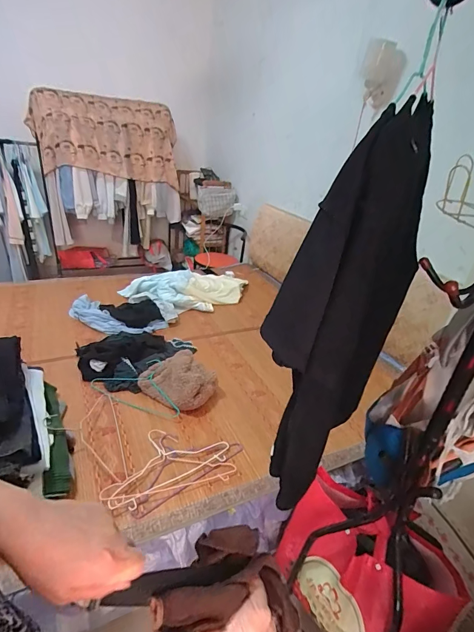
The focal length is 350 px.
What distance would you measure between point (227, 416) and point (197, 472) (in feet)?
0.845

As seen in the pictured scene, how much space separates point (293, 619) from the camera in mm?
396

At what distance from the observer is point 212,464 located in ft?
3.481

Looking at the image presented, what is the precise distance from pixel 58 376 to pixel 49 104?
1.652 m

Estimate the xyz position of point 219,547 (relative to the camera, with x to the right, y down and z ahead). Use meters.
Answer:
(-0.021, 0.263, 0.391)

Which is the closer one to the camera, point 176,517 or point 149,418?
point 176,517

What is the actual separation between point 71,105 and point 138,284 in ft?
3.716

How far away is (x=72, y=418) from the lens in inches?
47.54

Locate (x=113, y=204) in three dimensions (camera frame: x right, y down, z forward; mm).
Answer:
(-893, -800, 2529)

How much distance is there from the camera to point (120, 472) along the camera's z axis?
1015 mm

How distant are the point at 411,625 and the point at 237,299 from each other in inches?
60.76

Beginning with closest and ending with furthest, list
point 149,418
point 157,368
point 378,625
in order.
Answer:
point 378,625
point 149,418
point 157,368

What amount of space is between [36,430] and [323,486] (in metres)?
0.803

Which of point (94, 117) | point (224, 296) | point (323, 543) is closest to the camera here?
point (323, 543)

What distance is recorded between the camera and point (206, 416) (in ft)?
4.061

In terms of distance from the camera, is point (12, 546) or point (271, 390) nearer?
point (12, 546)

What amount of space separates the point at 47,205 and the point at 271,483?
2.322 meters

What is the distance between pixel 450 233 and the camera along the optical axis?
1.435 metres

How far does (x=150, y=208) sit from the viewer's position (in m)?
2.624

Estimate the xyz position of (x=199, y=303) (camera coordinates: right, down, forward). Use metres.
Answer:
(-0.210, -0.067, 1.916)

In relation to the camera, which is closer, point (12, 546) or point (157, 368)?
point (12, 546)

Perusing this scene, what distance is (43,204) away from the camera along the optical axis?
2391 mm

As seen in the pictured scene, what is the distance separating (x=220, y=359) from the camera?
1.566 metres
